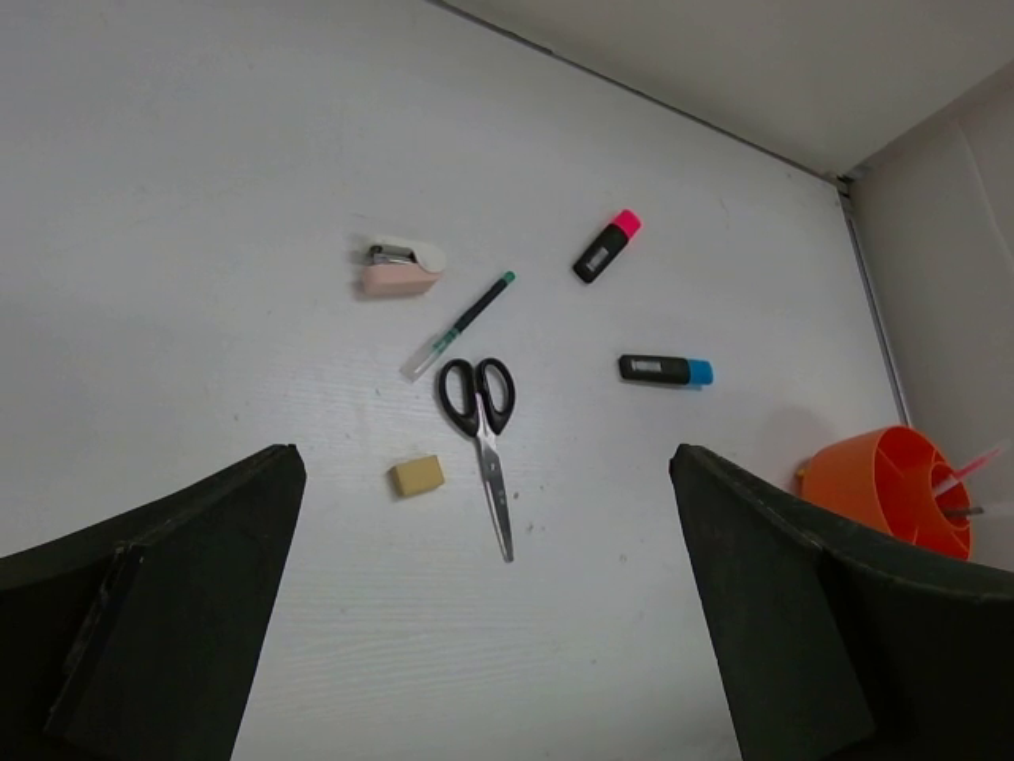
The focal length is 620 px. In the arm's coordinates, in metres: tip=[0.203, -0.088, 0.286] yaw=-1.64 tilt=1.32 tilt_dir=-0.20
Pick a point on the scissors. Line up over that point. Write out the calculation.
Scissors: at (480, 420)
Where the gripper would land: (290, 575)
Gap right in the picture ≈ 0.125 m
Gap up in the picture ≈ 0.121 m
Picture right, in the arm's axes = (cos(yaw), sin(yaw)) = (cos(-1.64), sin(-1.64)) = (-0.069, -0.998)
Picture up, in the arm's axes = (-sin(yaw), cos(yaw)) = (0.998, -0.069)
Move = gap right × picture right + gap up × picture up = 0.125 × (-0.069, -0.998) + 0.121 × (0.998, -0.069) = (0.112, -0.133) m
New position = tip + move = (0.203, -0.088) + (0.112, -0.133) = (0.315, -0.221) m
Length of the move = √(0.112² + (-0.133)²) = 0.174 m
Lined up before moving (within 0.02 m)? 0.174 ≥ 0.02, so no
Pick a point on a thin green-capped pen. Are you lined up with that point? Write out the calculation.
Thin green-capped pen: at (434, 347)
Where the gripper would land: (290, 575)
Gap right in the picture ≈ 0.085 m
Gap up in the picture ≈ 0.173 m
Picture right, in the arm's axes = (cos(yaw), sin(yaw)) = (cos(-1.64), sin(-1.64)) = (-0.069, -0.998)
Picture up, in the arm's axes = (-sin(yaw), cos(yaw)) = (0.998, -0.069)
Move = gap right × picture right + gap up × picture up = 0.085 × (-0.069, -0.998) + 0.173 × (0.998, -0.069) = (0.167, -0.097) m
New position = tip + move = (0.203, -0.088) + (0.167, -0.097) = (0.370, -0.185) m
Length of the move = √(0.167² + (-0.097)²) = 0.193 m
Lined up (within 0.02 m)? 0.193 ≥ 0.02, so no
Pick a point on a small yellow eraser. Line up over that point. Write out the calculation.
Small yellow eraser: at (417, 476)
Where the gripper would land: (290, 575)
Gap right in the picture ≈ 0.075 m
Gap up in the picture ≈ 0.069 m
Picture right, in the arm's axes = (cos(yaw), sin(yaw)) = (cos(-1.64), sin(-1.64)) = (-0.069, -0.998)
Picture up, in the arm's axes = (-sin(yaw), cos(yaw)) = (0.998, -0.069)
Move = gap right × picture right + gap up × picture up = 0.075 × (-0.069, -0.998) + 0.069 × (0.998, -0.069) = (0.064, -0.080) m
New position = tip + move = (0.203, -0.088) + (0.064, -0.080) = (0.267, -0.168) m
Length of the move = √(0.064² + (-0.080)²) = 0.102 m
Lined up before moving (within 0.02 m)? 0.102 ≥ 0.02, so no
